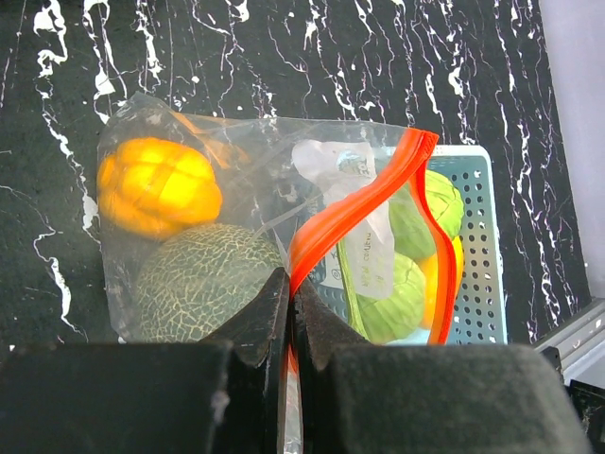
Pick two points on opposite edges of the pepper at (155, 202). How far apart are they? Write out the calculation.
Real size ≈ 7.2 cm
Opposite edges: (147, 237), (171, 142)
Size in the image = √((171 - 147)² + (237 - 142)²) = 98 px
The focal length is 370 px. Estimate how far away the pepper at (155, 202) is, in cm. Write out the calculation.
Distance = focal length × real size / size in the image = 370 × 7.2 / 98 = 27.2 cm
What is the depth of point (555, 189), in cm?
61.3
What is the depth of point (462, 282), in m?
0.454
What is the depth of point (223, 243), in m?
0.251
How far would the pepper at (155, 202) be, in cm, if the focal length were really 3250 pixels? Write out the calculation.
Distance = focal length × real size / size in the image = 3250 × 7.2 / 98 = 238.8 cm
